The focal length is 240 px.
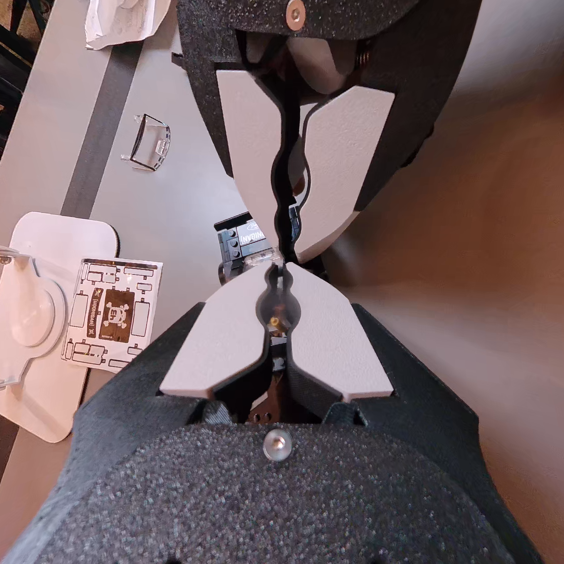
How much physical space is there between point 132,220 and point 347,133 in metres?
0.24

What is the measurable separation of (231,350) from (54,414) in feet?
0.96

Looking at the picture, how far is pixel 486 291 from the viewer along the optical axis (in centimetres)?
15.1

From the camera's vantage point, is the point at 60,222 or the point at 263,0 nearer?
the point at 263,0

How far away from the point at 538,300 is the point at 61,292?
0.40 metres

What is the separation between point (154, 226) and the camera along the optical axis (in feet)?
0.77

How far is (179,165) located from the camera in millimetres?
233

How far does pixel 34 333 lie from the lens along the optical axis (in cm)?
24.8

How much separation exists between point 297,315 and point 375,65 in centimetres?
8.3

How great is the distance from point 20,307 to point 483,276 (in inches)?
16.92

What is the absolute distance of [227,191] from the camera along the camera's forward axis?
214 mm

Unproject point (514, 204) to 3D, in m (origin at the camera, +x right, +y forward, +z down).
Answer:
(0.148, 0.151, -0.049)

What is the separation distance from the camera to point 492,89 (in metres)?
0.16

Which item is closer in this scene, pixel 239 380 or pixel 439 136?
pixel 239 380

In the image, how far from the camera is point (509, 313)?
0.15m

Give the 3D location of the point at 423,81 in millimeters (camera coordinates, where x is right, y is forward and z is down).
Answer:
(40, 68, -57)

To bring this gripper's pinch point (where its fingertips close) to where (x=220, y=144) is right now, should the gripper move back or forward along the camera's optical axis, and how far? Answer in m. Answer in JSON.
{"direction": "back", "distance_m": 0.038}

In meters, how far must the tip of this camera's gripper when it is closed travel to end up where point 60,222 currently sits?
0.28

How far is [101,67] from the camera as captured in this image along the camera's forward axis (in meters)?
0.28

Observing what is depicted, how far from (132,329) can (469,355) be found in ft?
0.89

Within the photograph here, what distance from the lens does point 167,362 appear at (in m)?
0.07

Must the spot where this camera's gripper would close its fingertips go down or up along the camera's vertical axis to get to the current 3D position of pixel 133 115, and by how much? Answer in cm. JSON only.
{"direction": "up", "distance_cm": 17.2}

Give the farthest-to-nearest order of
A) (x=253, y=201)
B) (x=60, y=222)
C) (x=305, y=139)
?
(x=60, y=222) > (x=253, y=201) > (x=305, y=139)

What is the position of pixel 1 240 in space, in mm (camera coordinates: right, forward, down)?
(-356, 301, -53)

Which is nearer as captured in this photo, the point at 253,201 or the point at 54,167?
the point at 253,201

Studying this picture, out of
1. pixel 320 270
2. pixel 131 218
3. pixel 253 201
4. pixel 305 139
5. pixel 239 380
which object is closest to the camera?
pixel 239 380

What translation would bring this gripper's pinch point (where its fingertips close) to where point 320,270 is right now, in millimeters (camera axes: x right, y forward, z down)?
(28, 19, 2)
